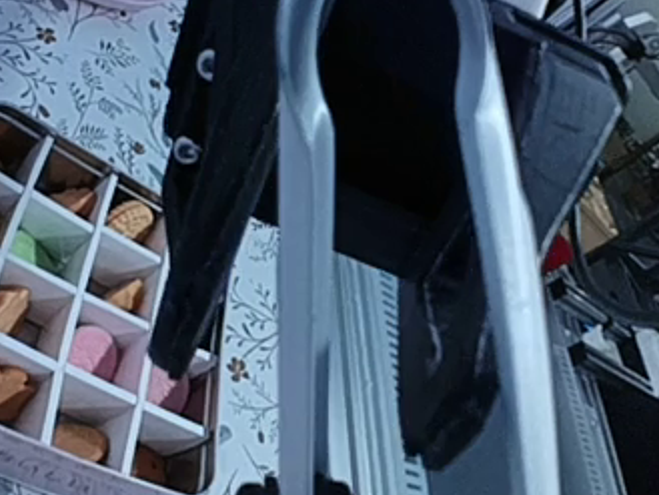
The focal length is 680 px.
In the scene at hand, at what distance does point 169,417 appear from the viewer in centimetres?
33.7

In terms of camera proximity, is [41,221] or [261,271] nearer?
[41,221]

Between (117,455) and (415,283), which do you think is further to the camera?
(117,455)

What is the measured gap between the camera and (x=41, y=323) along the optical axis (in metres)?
0.347

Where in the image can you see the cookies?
(81, 439)

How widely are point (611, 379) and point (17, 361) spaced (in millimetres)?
872

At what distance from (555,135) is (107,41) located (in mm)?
491

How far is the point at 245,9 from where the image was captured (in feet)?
0.375

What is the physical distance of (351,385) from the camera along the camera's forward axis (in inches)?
21.13

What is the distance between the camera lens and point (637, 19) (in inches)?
33.24

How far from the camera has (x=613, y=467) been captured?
83.6cm

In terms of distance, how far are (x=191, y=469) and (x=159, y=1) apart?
1.369ft

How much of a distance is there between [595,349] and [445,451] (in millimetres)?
935

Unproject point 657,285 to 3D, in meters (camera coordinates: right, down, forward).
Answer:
(1.871, 0.255, 3.608)

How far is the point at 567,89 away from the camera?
12.3cm

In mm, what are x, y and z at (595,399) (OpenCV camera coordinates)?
(374, 220, 903)

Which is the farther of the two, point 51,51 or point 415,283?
point 51,51

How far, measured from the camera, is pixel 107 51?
1.708 feet
